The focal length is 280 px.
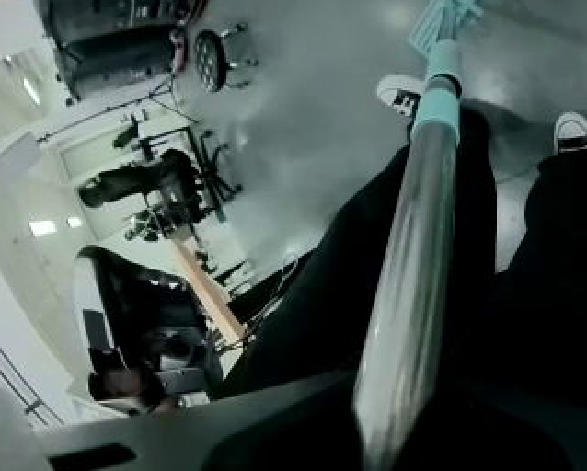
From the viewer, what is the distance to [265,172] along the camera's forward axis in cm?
194.4

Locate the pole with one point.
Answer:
(413, 252)

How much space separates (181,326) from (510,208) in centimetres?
86.1

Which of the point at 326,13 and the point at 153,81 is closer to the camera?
the point at 326,13

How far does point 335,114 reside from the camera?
1.13 meters

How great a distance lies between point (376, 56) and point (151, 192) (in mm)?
1963

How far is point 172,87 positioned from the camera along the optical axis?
2582 mm

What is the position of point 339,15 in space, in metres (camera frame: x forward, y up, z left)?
(0.867, 0.809, -0.111)

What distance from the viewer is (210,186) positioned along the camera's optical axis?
2.76 meters

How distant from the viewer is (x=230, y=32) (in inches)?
54.11

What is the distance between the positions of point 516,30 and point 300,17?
889 mm

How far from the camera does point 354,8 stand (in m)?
0.80

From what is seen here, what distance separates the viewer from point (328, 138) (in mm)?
1239

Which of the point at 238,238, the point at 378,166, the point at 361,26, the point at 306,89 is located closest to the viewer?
the point at 361,26

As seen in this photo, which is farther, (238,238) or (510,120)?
(238,238)

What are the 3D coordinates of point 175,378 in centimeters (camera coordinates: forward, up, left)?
(25.9, -13.2, 11.8)

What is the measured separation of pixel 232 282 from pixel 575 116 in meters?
3.92

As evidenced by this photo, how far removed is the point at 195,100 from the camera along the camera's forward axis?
2.50 metres
